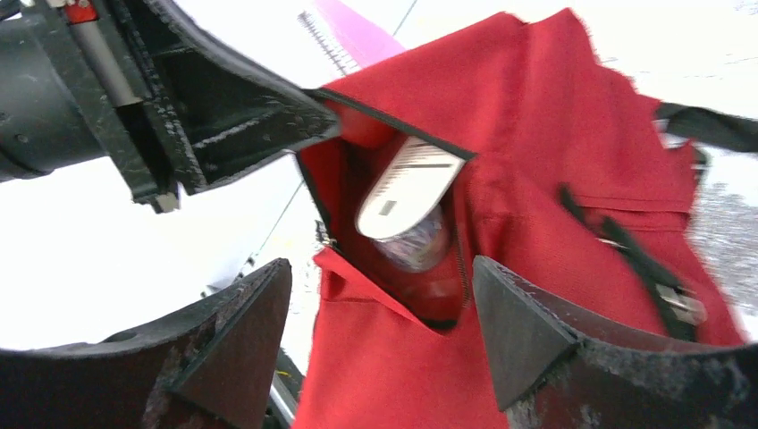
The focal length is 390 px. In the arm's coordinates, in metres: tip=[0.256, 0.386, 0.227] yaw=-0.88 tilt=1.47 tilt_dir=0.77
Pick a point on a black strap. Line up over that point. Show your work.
Black strap: pixel (722, 130)
Where the gripper would land: (554, 364)
Gap right in the picture ~ 0.162 m
Gap up in the picture ~ 0.145 m
Picture right, in the arm's axes = (cos(yaw), sin(yaw)) = (cos(-0.88), sin(-0.88)) = (0.637, -0.771)
Picture up, in the arm's axes = (-sin(yaw), cos(yaw)) = (0.771, 0.637)
Move = gap right * picture right + gap up * picture up = 0.162 * (0.637, -0.771) + 0.145 * (0.771, 0.637) = (0.215, -0.033) m
Goal = tip + move = (0.256, 0.386) + (0.215, -0.033) = (0.471, 0.353) m
Length of the move = sqrt(0.215**2 + (-0.033)**2) = 0.218 m
Lined up already (within 0.02 m)? 0.218 >= 0.02, so no
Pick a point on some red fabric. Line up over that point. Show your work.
Red fabric: pixel (503, 88)
Where the gripper would land: (554, 364)
Gap right in the picture ~ 0.047 m (measured in the arm's xy plane; from this camera angle, the point appears left of the landing spot)
Gap up in the picture ~ 0.135 m
Picture right, in the arm's axes = (cos(yaw), sin(yaw)) = (cos(-0.88), sin(-0.88)) = (0.637, -0.771)
Picture up, in the arm's axes = (-sin(yaw), cos(yaw)) = (0.771, 0.637)
Move = gap right * picture right + gap up * picture up = 0.047 * (0.637, -0.771) + 0.135 * (0.771, 0.637) = (0.134, 0.050) m
Goal = tip + move = (0.256, 0.386) + (0.134, 0.050) = (0.390, 0.436) m
Length of the move = sqrt(0.134**2 + 0.050**2) = 0.143 m
Lined up already (within 0.02 m)? 0.143 >= 0.02, so no
